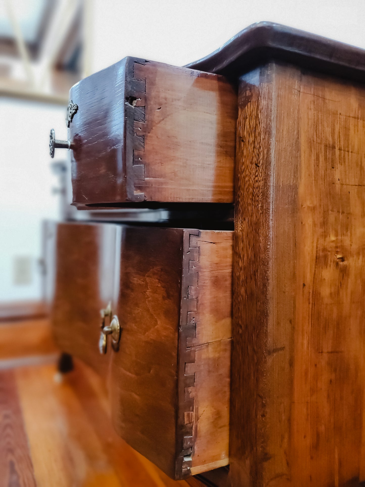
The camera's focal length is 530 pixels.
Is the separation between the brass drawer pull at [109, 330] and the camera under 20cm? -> No
